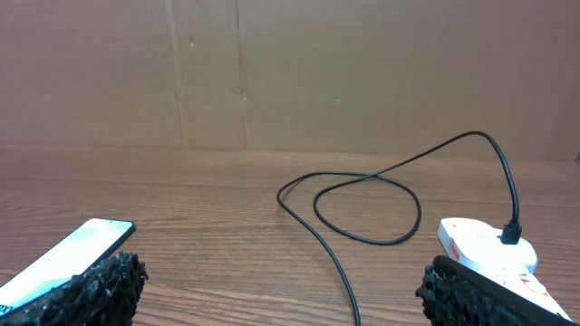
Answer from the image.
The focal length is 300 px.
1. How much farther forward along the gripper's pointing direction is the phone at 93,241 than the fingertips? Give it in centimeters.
22.2 cm in the pointing direction.
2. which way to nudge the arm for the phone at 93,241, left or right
The answer is left.
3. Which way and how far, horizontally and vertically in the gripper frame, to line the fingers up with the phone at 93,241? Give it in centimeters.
The gripper should go 24.9 cm to the left and 17.5 cm down.
